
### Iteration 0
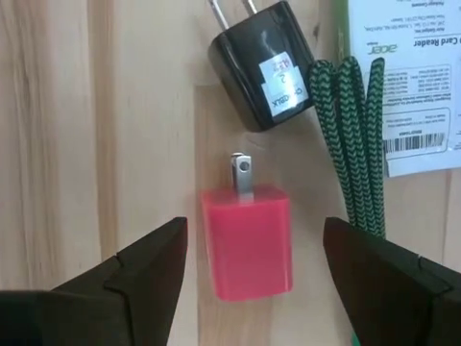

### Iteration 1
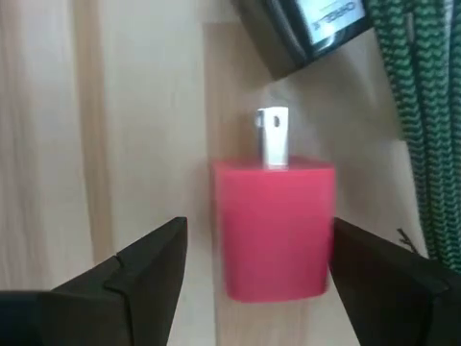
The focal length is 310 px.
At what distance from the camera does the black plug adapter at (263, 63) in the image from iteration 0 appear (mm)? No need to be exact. 111 millimetres
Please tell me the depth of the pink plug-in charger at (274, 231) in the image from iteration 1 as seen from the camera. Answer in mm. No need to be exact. 87 millimetres
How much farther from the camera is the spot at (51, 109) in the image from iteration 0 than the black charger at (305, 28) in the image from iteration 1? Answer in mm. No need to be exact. 54 millimetres
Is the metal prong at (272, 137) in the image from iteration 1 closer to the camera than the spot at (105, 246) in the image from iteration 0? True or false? true
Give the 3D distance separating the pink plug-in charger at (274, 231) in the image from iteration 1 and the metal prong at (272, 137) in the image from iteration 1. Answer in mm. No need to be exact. 27 millimetres
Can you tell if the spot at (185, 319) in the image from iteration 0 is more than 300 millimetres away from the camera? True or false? false
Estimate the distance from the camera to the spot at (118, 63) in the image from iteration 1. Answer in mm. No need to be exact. 106 millimetres
